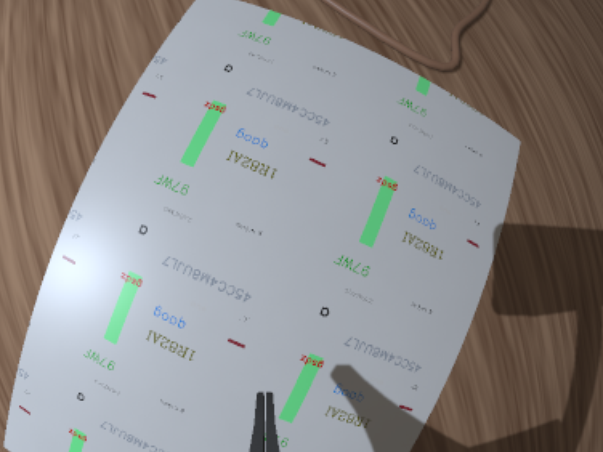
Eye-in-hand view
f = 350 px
Say the depth of the surface at (329, 92). Answer in inches. Round it. Number only.
=> 7
How far is the surface at (427, 209) from where the picture was taken? Answer in inches. Round it. Number only.
=> 7
What is the distance between the camera and the surface at (552, 316)? Answer in inches. Round it. Number only.
=> 7
